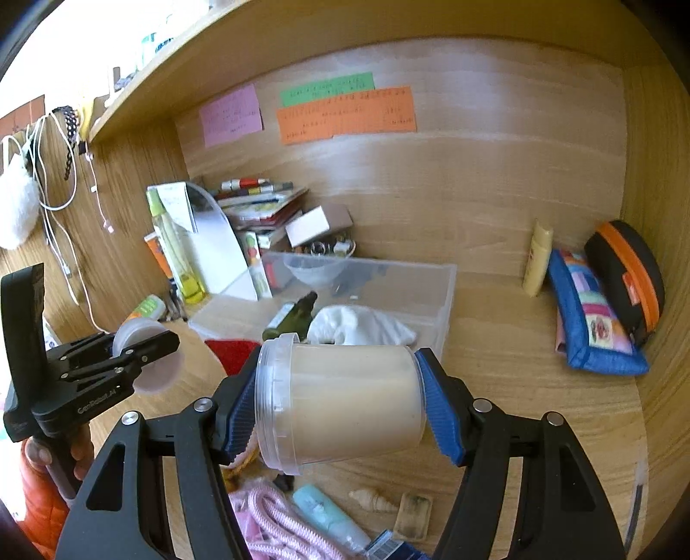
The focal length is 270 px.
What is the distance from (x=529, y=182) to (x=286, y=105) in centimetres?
36.2

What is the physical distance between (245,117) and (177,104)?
13.8cm

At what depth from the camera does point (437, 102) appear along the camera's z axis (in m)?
0.259

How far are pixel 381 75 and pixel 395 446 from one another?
1.237 ft

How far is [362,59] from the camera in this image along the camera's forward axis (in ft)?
0.828

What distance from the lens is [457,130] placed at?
27.1cm

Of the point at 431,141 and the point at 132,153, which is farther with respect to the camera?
the point at 132,153

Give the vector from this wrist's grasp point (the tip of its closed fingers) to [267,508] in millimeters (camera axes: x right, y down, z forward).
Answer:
(-56, 129, 12)

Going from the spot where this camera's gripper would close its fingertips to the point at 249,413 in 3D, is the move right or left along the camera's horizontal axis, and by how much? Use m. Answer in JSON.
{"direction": "left", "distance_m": 0.034}

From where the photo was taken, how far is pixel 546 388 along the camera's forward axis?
0.640 ft

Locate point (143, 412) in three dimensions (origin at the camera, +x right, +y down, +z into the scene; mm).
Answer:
(-251, 160, 243)

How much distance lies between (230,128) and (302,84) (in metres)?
0.162

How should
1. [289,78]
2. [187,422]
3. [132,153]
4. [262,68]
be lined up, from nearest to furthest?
[187,422] < [262,68] < [289,78] < [132,153]

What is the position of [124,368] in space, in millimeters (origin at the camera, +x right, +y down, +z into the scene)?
(-147, 56, 131)

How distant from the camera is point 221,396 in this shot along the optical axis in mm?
80

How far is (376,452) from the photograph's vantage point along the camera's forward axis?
0.096m

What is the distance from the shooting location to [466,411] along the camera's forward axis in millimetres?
73

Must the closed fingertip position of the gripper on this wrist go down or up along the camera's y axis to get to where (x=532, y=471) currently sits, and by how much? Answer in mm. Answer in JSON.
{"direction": "down", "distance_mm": 19}

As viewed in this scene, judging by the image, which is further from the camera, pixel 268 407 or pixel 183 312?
pixel 183 312

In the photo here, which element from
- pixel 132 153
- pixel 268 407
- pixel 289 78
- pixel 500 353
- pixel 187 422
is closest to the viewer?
pixel 187 422

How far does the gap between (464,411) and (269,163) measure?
1.447 ft

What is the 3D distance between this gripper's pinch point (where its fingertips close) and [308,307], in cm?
19.4

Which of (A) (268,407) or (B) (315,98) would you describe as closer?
(A) (268,407)

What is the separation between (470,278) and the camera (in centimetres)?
36.4

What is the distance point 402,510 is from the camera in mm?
145

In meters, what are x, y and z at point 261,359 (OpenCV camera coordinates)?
(-0.032, 0.030, 0.102)

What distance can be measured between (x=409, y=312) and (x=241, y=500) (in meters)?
0.273
